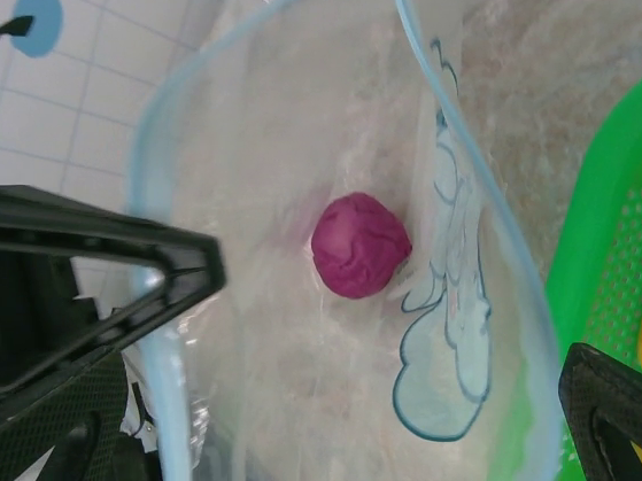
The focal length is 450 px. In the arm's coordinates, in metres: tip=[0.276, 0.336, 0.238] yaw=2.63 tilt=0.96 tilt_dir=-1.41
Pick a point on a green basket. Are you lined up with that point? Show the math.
Green basket: at (633, 202)
Where the gripper would land if lowered straight down: (603, 337)
Offset right in the image ≈ 0.035 m
Offset up in the image ≈ 0.061 m
Image right, in the arm's axes = (cos(yaw), sin(yaw)) = (cos(2.63), sin(2.63)) = (-0.872, 0.490)
Image up, in the arm's axes = (-sin(yaw), cos(yaw)) = (-0.490, -0.872)
Move = offset right · image right + offset up · image up = 0.035 · (-0.872, 0.490) + 0.061 · (-0.490, -0.872) = (-0.060, -0.036) m
Goal = tip + move = (0.276, 0.336) + (-0.060, -0.036) = (0.216, 0.300) m
Length of the move = √((-0.060)² + (-0.036)²) = 0.070 m
Lined up (within 0.02 m)? 0.070 ≥ 0.02, so no
